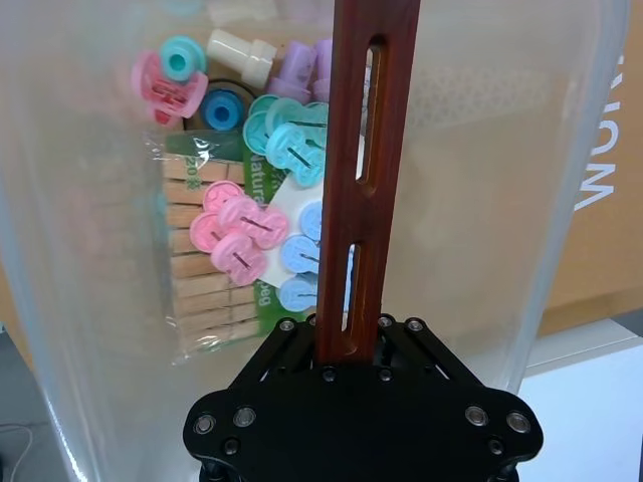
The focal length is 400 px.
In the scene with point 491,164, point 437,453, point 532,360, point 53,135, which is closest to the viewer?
point 437,453

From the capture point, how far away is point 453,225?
0.324 meters

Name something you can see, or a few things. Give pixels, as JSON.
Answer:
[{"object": "bar", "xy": [366, 122]}]

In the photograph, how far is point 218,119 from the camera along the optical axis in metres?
0.244

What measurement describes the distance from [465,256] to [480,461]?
25.5 cm

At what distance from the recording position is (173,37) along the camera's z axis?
23.8 centimetres

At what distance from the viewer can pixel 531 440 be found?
0.102m

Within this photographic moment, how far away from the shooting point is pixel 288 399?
11.5cm

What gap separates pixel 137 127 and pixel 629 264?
1.446 feet

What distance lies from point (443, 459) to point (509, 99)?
0.908 feet

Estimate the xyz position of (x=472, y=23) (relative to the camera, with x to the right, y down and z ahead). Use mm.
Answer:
(106, -151, 269)

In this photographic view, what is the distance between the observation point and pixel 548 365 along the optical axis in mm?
362

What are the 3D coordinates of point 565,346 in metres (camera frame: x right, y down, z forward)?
(0.235, 0.101, 0.373)

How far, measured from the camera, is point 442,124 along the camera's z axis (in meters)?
0.295

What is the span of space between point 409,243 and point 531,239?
0.353ft

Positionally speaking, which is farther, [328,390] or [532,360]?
[532,360]

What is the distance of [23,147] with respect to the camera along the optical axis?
0.843 ft

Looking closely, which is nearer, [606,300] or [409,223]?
[409,223]
